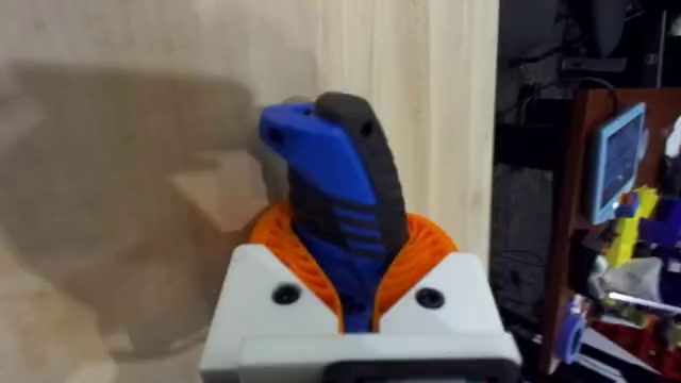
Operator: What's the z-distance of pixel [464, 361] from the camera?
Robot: I'd say 10.1 cm.
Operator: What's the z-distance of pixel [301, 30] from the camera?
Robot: I'd say 17.5 cm.
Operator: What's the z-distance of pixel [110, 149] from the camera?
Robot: I'd say 13.3 cm.
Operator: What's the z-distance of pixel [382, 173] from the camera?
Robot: I'd say 16.0 cm.
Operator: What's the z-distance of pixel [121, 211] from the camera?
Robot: I'd say 14.0 cm.
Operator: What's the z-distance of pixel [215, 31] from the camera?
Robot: I'd say 14.9 cm.
